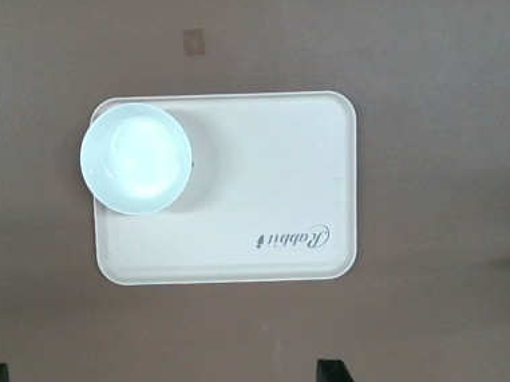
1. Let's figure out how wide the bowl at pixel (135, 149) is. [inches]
4.7
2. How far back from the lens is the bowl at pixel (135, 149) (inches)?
23.2
